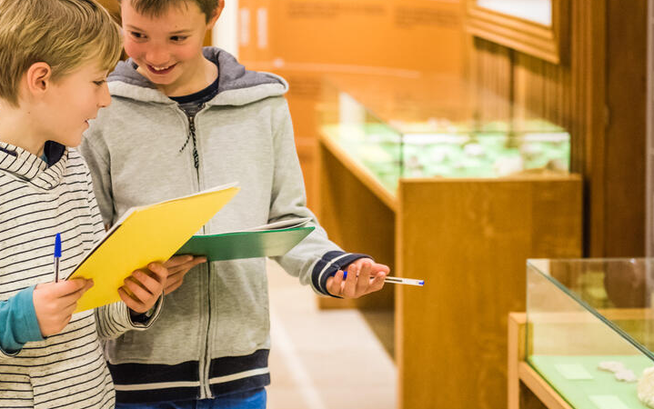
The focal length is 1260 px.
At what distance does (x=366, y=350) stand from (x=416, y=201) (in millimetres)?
1629

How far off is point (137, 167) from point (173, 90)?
16cm

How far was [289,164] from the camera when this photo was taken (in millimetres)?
2428

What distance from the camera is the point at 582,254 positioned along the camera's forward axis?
4.91 m

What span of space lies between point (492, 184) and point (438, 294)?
467 millimetres

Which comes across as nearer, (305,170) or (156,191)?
(156,191)

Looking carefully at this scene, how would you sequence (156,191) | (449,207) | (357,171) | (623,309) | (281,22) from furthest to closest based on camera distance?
1. (281,22)
2. (357,171)
3. (449,207)
4. (623,309)
5. (156,191)

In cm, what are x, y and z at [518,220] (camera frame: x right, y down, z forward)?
(73, 6, 483)

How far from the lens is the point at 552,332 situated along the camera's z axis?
3.01 meters

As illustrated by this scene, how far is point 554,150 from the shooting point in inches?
195

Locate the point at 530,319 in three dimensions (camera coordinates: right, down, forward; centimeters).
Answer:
(51, 29, 315)

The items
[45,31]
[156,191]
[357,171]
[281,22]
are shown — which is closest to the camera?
[45,31]

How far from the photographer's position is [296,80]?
869cm

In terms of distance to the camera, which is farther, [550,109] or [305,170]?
[305,170]

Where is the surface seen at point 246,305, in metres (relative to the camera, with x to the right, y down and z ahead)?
(-0.15, 0.19, 2.37)

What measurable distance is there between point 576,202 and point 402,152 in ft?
2.27

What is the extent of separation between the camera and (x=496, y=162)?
16.2 ft

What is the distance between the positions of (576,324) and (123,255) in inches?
53.4

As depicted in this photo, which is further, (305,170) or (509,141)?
(305,170)

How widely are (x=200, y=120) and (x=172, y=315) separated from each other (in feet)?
1.20

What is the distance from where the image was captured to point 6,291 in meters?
1.92

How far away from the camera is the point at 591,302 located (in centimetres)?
285

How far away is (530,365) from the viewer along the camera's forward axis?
313 cm
